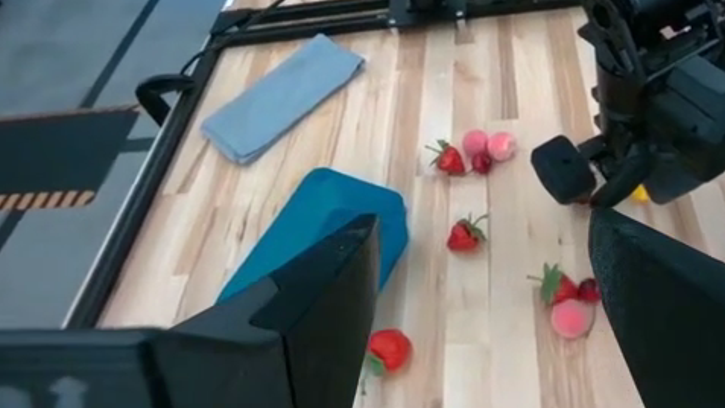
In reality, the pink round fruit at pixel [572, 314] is 41 millimeters wide.
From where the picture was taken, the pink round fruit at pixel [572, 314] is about 455 millimeters away.
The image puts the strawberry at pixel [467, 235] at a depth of 522 millimeters.
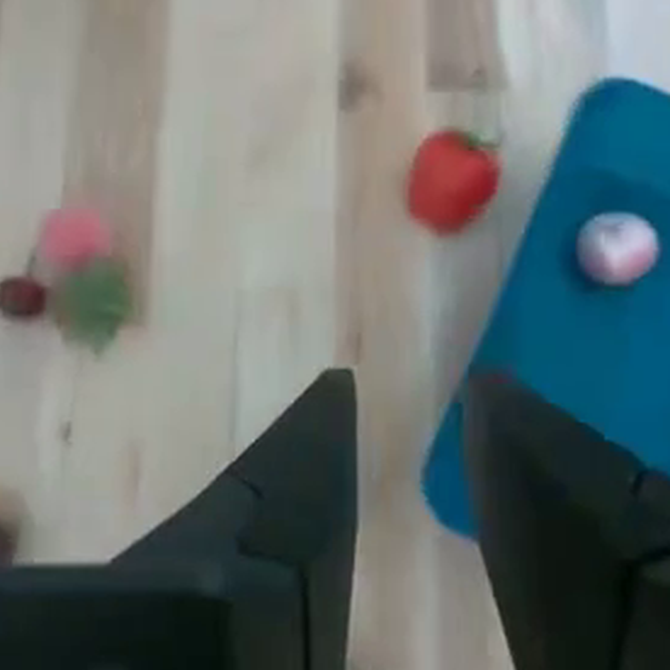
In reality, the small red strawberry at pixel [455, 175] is 36 millimeters wide.
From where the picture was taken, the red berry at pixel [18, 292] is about 353 millimeters away.
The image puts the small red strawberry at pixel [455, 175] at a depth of 340 millimeters.
